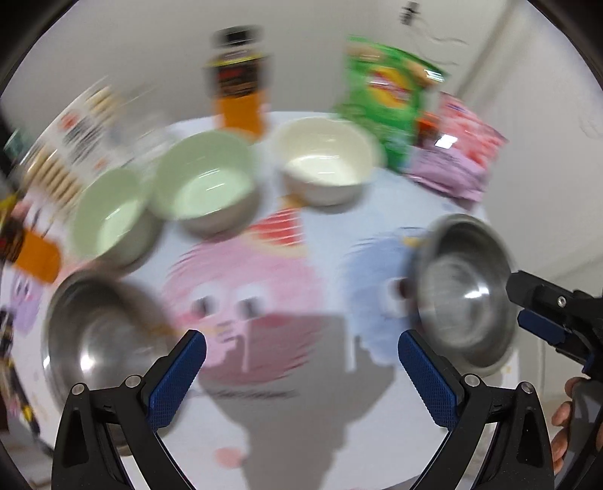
The depth of the cartoon cloth seen at 264,271 is 0.230m.
The depth of the green chip bag seen at 387,98 is 0.222m.
The depth of the point at 246,360 is 0.199m.
The depth of the cream bowl seen at 326,160 is 0.285m.
The depth of the orange-labelled bottle seen at 239,78 is 0.181m.
The depth of the point at 155,223 is 0.225m.
The point at 474,294 is farther from the camera than the point at 248,97 by 0.033m.
